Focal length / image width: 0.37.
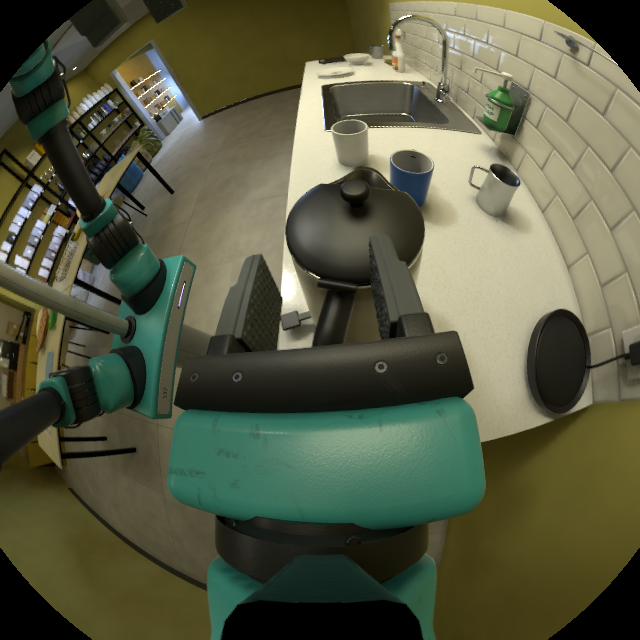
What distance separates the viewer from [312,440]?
0.054 m

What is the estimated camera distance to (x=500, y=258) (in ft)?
1.128

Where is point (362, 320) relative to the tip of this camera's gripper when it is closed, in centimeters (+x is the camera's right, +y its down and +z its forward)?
(4.1, 2.8, 9.7)

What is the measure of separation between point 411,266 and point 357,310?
61 mm

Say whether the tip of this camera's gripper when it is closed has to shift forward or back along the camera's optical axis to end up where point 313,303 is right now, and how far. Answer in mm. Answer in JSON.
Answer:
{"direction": "forward", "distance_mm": 110}

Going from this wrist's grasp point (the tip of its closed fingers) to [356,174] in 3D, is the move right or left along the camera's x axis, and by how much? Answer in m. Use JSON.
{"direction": "right", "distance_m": 0.037}

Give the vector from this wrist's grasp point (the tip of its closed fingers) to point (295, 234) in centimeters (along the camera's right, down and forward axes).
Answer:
(-2.0, -4.2, 5.4)

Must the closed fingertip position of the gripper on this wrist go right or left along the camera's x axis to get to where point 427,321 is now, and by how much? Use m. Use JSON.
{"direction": "right", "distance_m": 0.035}

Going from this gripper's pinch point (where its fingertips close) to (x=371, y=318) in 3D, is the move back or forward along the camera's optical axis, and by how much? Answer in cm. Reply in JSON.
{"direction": "forward", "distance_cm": 9.4}

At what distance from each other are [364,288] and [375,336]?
4.49 inches

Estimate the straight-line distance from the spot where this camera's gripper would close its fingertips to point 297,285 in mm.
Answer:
276

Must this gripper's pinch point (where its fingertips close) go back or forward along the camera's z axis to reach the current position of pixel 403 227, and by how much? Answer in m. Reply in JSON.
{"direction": "forward", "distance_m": 0.037}

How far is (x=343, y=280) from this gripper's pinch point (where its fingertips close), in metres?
0.041

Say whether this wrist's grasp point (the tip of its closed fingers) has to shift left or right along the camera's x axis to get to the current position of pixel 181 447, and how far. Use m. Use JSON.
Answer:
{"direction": "left", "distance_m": 0.043}

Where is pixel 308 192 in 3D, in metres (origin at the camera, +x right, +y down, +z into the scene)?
(-0.011, -0.118, 0.197)

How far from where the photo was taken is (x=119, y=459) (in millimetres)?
1313

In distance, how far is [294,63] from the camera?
210.9cm

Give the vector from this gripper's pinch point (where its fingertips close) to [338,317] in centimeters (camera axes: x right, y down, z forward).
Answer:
(1.3, 2.6, 4.2)

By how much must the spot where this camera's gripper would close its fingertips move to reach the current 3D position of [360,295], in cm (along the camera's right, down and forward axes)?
(3.1, 0.8, 5.3)

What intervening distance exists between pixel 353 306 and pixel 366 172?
0.462 feet
